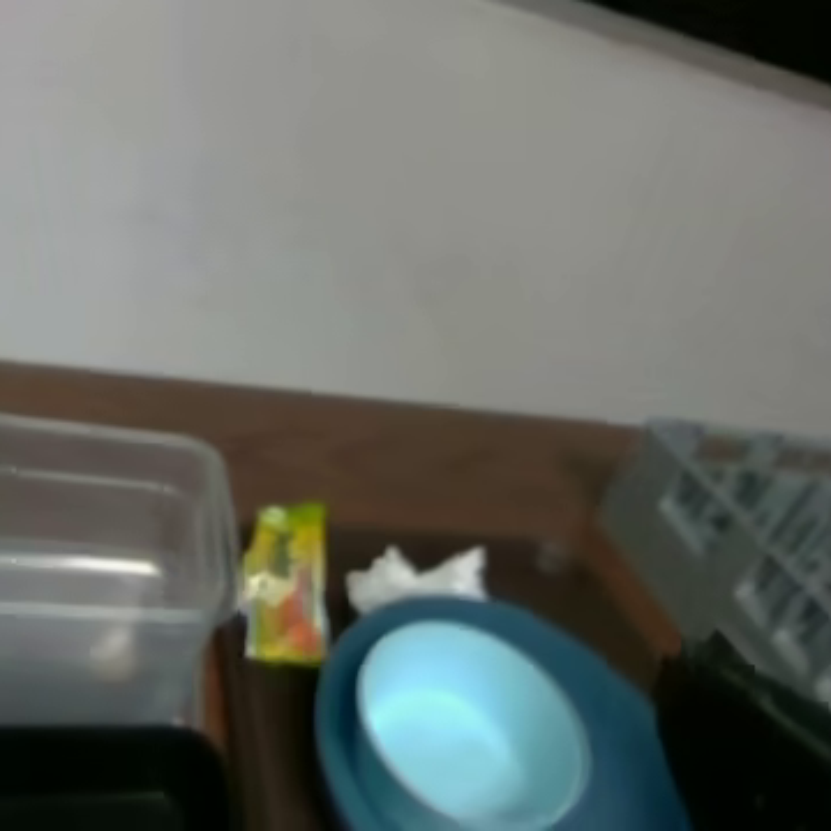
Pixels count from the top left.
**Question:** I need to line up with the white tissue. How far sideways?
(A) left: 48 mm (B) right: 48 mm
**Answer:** (B) right: 48 mm

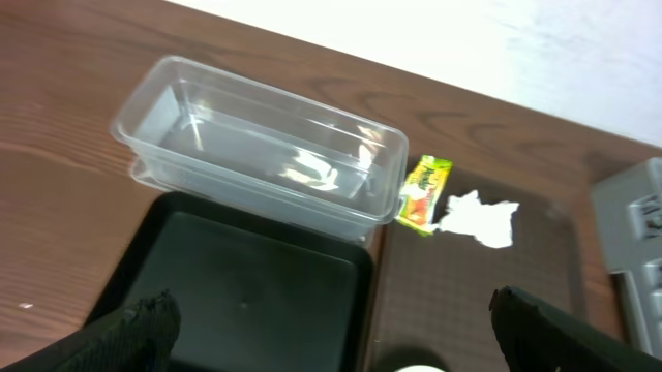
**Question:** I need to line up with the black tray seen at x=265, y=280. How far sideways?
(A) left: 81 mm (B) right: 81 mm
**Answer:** (A) left: 81 mm

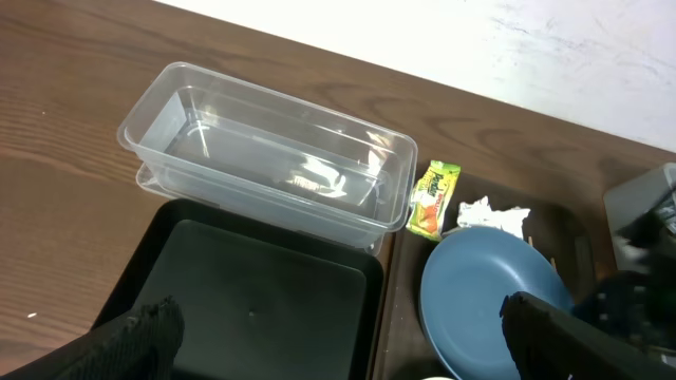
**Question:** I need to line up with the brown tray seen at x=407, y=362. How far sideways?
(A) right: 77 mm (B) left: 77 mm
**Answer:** (A) right: 77 mm

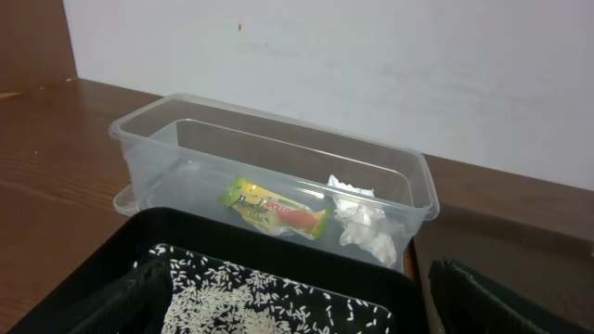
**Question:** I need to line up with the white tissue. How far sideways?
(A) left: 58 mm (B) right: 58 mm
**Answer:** (B) right: 58 mm

